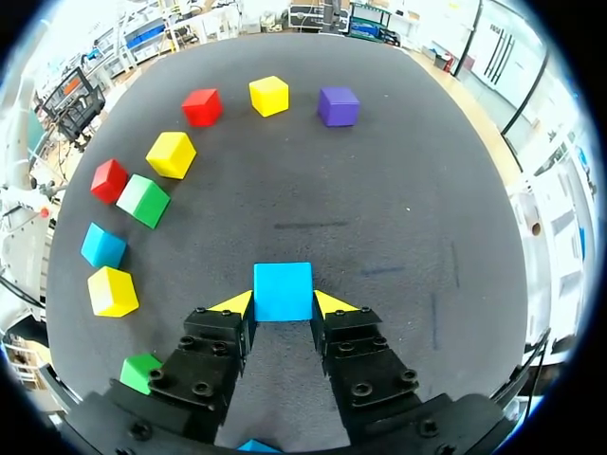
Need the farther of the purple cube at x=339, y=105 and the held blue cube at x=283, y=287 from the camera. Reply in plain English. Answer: The purple cube, it's more distant.
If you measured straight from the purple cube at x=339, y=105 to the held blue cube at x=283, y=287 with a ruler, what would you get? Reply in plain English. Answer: About 15.6 cm apart.
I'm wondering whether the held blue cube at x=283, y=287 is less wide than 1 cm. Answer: No
